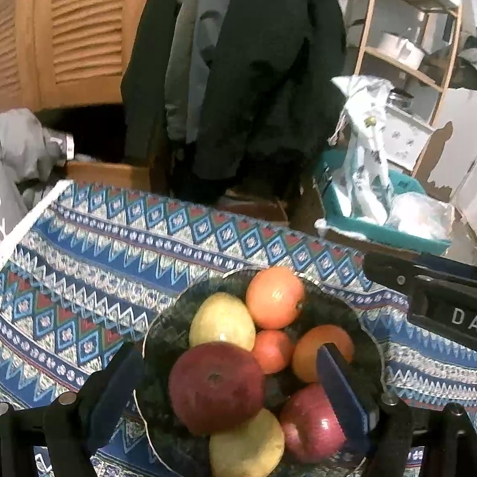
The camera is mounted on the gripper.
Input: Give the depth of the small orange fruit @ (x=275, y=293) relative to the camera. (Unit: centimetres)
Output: It's about 24.4 centimetres away.
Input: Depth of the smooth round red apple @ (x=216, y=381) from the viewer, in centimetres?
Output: Close to 15.7 centimetres.
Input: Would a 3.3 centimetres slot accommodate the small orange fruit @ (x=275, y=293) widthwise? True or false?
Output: false
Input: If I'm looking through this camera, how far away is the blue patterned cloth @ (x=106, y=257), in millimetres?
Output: Somewhere near 324 millimetres.
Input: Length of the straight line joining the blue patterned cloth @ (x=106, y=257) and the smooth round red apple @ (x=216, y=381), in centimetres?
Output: Approximately 24.7 centimetres.
